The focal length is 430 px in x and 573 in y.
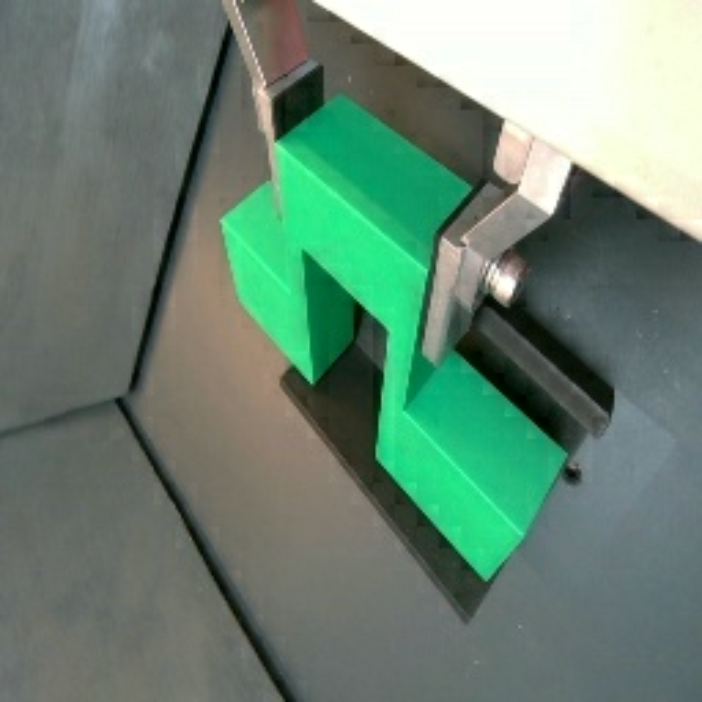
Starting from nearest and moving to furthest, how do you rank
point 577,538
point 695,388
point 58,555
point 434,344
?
point 434,344 → point 695,388 → point 577,538 → point 58,555

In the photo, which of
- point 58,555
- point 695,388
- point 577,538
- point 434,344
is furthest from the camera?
point 58,555

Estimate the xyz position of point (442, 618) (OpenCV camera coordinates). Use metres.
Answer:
(0.051, 0.103, 0.218)

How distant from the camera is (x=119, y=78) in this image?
272mm

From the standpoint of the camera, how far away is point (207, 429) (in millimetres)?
312

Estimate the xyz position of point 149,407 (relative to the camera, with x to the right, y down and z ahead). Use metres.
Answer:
(-0.160, 0.035, 0.352)

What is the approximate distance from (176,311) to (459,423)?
241 mm

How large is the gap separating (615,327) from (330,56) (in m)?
0.178

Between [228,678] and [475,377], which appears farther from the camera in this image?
[228,678]

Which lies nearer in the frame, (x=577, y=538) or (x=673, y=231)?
(x=673, y=231)

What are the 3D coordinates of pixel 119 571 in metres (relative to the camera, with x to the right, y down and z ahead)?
(-0.164, 0.122, 0.310)

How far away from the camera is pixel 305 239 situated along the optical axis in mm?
156

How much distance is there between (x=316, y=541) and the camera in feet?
0.856

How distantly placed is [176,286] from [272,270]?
16.3 cm

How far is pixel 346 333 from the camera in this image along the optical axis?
21.7 cm

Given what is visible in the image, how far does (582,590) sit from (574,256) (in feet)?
0.352

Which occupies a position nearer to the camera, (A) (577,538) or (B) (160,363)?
(A) (577,538)

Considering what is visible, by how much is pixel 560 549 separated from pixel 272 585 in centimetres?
18.0

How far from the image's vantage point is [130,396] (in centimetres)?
36.7

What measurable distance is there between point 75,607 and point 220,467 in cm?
12.7

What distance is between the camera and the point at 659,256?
162 mm

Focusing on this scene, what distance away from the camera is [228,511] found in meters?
0.304

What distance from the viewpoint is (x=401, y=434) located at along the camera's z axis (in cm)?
16.9
